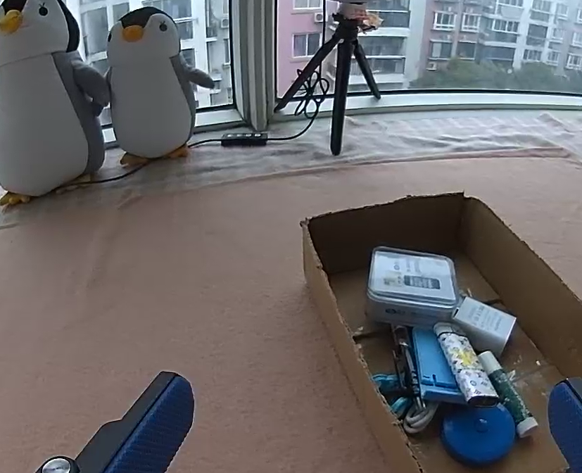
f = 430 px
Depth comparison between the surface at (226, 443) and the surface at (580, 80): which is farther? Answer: The surface at (580, 80)
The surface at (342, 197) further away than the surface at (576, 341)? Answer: Yes
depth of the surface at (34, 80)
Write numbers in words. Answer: Forty-seven centimetres
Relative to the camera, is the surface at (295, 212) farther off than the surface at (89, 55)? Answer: No
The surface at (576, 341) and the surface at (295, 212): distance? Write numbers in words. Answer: Thirty-two centimetres
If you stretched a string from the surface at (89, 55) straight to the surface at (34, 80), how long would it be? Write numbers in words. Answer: Fifteen centimetres
